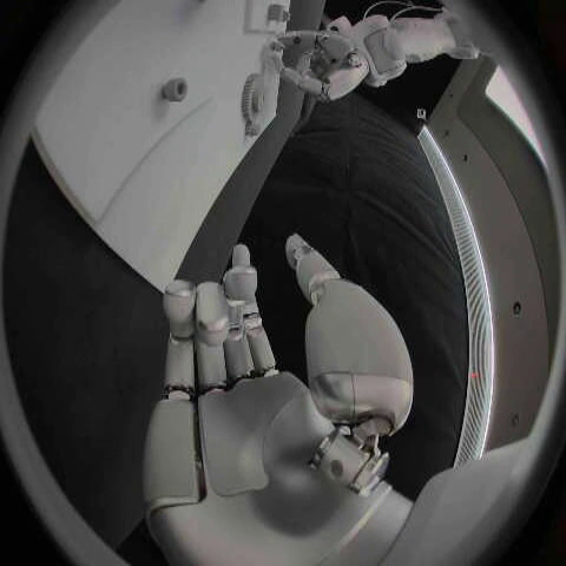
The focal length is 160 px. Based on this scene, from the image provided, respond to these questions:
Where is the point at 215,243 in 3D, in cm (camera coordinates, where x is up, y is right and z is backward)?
(5.4, -11.2, -26.2)

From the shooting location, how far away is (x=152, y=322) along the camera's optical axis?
14.1cm

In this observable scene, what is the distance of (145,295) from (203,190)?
11.6cm

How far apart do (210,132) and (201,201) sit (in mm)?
66

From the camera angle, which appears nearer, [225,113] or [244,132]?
[225,113]

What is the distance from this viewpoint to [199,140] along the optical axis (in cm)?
12.7

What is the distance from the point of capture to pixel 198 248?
213 mm

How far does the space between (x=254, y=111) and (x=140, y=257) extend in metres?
0.228

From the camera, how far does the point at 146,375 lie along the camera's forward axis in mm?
134

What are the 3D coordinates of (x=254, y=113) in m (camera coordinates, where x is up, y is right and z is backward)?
(0.210, -0.039, -0.193)

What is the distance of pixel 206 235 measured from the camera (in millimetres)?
226

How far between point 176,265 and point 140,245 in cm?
6.2

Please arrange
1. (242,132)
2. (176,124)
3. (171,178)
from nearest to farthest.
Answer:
(176,124) → (171,178) → (242,132)

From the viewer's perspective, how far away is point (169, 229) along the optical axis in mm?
130

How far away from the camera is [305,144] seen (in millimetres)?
876

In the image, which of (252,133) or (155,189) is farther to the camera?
(252,133)

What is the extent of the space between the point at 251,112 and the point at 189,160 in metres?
0.137

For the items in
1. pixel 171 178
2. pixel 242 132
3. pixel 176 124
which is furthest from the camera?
pixel 242 132

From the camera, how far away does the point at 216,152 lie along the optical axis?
6.45 inches

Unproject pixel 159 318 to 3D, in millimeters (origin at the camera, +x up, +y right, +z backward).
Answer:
(-36, -141, -153)

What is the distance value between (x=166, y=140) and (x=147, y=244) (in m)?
0.071

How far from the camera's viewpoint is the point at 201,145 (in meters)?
0.132
